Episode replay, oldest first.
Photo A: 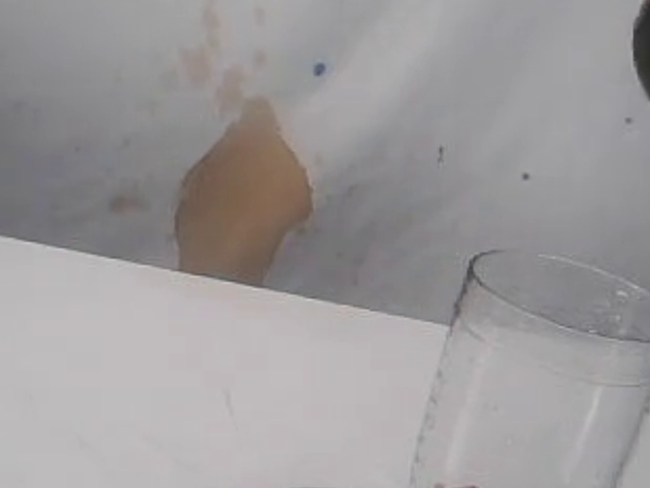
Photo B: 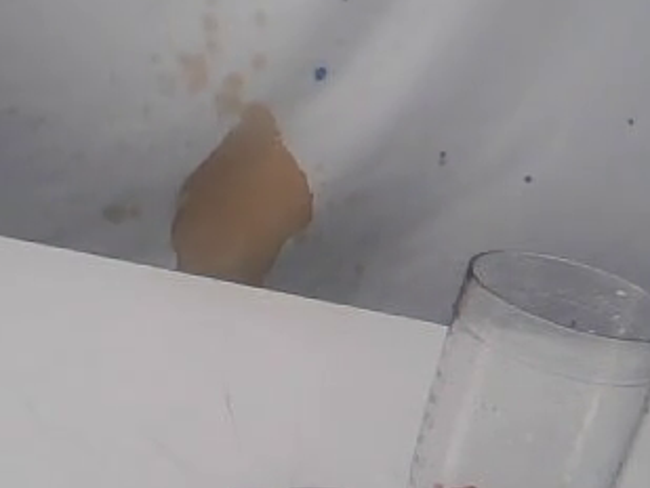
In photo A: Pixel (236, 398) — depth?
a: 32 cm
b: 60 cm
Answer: b: 60 cm
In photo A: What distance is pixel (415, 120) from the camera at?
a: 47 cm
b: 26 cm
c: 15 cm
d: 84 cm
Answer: d: 84 cm
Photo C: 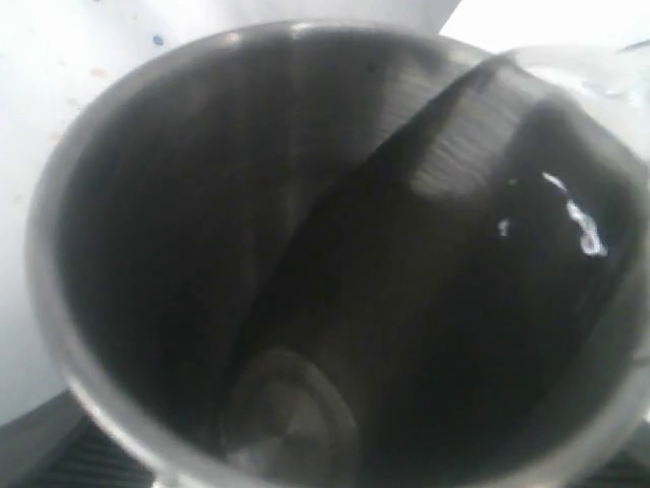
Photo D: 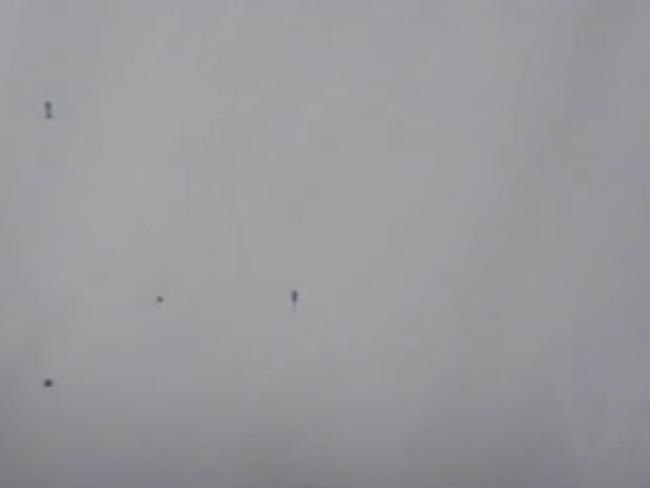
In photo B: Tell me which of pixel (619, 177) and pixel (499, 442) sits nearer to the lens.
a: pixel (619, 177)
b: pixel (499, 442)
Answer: b: pixel (499, 442)
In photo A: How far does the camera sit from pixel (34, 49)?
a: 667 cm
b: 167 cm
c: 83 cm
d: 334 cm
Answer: c: 83 cm
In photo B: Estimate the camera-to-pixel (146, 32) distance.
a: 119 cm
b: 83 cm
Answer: b: 83 cm
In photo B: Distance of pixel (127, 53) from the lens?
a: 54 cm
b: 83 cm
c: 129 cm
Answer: b: 83 cm
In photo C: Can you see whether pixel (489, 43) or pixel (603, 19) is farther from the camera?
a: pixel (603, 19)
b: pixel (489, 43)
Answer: b: pixel (489, 43)
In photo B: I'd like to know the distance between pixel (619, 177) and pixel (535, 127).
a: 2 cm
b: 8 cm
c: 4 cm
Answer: b: 8 cm
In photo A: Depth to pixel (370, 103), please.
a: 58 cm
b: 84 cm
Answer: b: 84 cm
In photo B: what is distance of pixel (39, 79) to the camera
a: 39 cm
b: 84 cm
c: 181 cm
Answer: b: 84 cm
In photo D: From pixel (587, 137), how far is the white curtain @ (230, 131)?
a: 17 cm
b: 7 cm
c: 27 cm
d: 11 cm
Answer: c: 27 cm
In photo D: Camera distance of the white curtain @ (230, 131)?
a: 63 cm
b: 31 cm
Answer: a: 63 cm
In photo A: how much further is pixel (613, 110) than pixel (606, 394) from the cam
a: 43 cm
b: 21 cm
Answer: a: 43 cm
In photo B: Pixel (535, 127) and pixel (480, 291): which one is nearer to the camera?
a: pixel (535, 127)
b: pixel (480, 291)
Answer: b: pixel (480, 291)
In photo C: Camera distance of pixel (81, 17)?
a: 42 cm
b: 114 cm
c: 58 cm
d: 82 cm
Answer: a: 42 cm
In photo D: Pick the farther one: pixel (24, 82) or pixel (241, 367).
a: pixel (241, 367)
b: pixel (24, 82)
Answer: a: pixel (241, 367)
